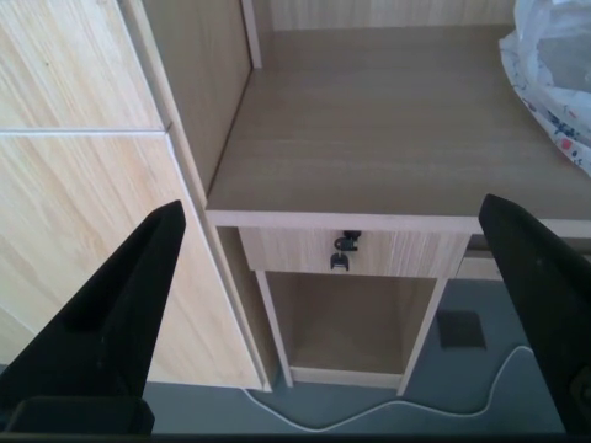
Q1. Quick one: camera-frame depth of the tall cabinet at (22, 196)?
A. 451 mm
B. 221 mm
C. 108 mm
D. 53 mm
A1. A. 451 mm

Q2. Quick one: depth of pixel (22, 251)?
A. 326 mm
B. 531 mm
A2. B. 531 mm

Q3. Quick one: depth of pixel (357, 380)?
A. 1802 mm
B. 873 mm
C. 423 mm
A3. B. 873 mm

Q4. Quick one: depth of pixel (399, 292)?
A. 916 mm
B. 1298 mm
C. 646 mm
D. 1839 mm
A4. A. 916 mm

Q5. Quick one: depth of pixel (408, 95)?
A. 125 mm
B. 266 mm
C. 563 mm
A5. C. 563 mm

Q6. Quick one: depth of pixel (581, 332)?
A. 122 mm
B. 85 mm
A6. B. 85 mm

